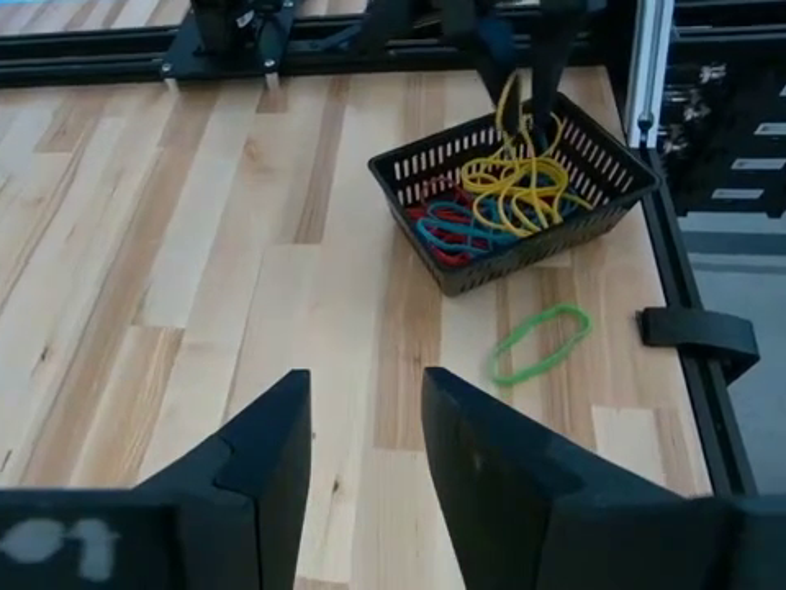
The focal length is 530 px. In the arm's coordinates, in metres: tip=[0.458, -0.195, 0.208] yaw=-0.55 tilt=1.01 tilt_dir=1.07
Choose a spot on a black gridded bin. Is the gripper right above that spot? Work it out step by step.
Black gridded bin: at (611, 179)
Where the gripper would land: (378, 582)
Offset right in the picture ≈ 0.173 m
Offset up in the picture ≈ 0.231 m
Picture right, in the arm's axes = (cos(yaw), sin(yaw)) = (cos(-0.55), sin(-0.55)) = (0.853, -0.523)
Picture up, in the arm's axes = (-sin(yaw), cos(yaw)) = (0.523, 0.853)
Move = offset right · picture right + offset up · picture up = 0.173 · (0.853, -0.523) + 0.231 · (0.523, 0.853) = (0.268, 0.107) m
Target = tip + move = (0.458, -0.195) + (0.268, 0.107) = (0.726, -0.088) m
Length of the move = √(0.268² + 0.107²) = 0.289 m
Lined up (within 0.02 m)? 0.289 ≥ 0.02, so no
